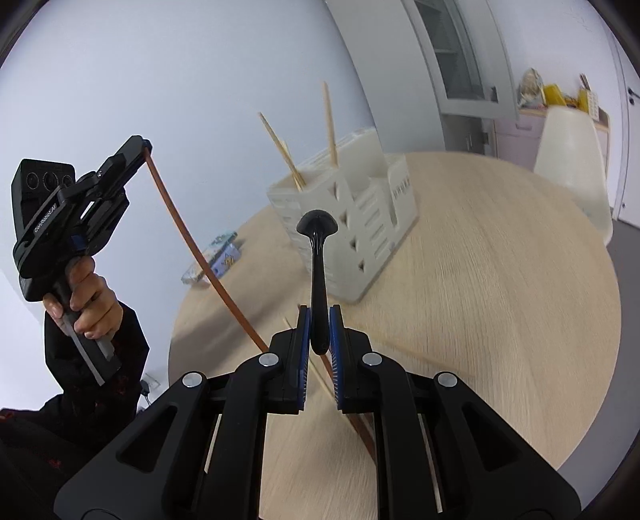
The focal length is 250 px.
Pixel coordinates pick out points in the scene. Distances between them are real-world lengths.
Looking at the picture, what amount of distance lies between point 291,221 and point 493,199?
372 mm

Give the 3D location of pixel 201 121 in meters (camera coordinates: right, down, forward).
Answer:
(-0.433, -0.491, 0.727)

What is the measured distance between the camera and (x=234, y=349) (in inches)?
12.87

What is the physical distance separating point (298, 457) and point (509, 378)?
221 mm

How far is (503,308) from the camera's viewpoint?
0.216m

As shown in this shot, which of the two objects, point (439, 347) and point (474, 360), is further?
point (439, 347)

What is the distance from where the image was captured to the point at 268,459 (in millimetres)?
184

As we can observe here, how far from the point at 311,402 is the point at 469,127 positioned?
1.683m

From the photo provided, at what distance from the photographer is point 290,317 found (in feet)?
1.118

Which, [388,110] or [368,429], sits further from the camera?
[388,110]

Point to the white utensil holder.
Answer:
(360,224)

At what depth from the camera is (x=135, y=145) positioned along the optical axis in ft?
0.360

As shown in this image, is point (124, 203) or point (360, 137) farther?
point (360, 137)

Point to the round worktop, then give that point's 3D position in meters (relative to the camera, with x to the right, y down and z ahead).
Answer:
[499,300], at (0.212, 0.054, 0.226)

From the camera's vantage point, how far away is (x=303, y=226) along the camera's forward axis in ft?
0.572

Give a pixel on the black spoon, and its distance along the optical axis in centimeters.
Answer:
(318, 256), 15.8 centimeters

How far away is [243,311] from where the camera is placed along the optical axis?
1.270ft

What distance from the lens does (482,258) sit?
0.926 feet

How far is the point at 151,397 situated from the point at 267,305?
105.2 centimetres

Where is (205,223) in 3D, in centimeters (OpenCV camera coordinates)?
(-43.1, -12.0, 85.2)
